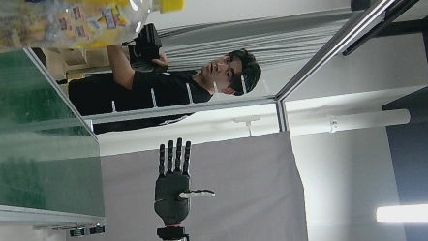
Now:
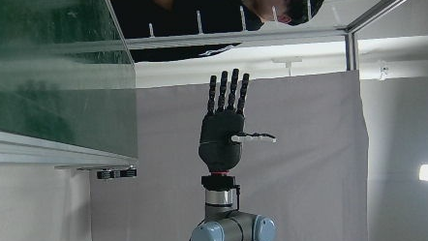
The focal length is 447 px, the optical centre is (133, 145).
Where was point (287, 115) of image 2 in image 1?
[233, 172]
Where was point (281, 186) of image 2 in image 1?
[233, 234]
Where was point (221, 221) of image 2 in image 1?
out of view
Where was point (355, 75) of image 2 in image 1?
[287, 135]
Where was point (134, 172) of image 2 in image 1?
[102, 229]
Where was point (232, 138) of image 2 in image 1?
[180, 195]
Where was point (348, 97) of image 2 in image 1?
[282, 153]
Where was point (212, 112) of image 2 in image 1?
[163, 174]
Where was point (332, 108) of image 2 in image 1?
[270, 164]
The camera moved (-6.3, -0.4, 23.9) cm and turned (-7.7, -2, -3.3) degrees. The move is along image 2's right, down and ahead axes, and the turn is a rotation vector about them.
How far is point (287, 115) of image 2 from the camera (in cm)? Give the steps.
In image 1: (233, 172)
Lens distortion: small
With the camera's turn undone = (233, 172) rotated by (7.7, 2, 3.3) degrees = (250, 118)
Shift in x = 250 - 287 = -37 px
Pixels from centre = 250 - 133 = 117 px
Depth = (focal length * move right - pixels from centre * move ahead) / shift = (447 * (-6.3) - 117 * 23.9) / (-37) = (-2816.1 - 2796.3) / (-37) = -5612.4 / (-37) = 151.7 cm
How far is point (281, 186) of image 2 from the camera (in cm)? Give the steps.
In image 1: (233, 234)
Lens distortion: small
With the camera's turn undone = (233, 234) rotated by (7.7, 2, 3.3) degrees = (244, 179)
Shift in x = 244 - 281 = -37 px
Pixels from centre = 244 - 133 = 111 px
Depth = (focal length * move right - pixels from centre * move ahead) / shift = (447 * (-6.3) - 111 * 23.9) / (-37) = (-2816.1 - 2652.9) / (-37) = -5469 / (-37) = 147.8 cm
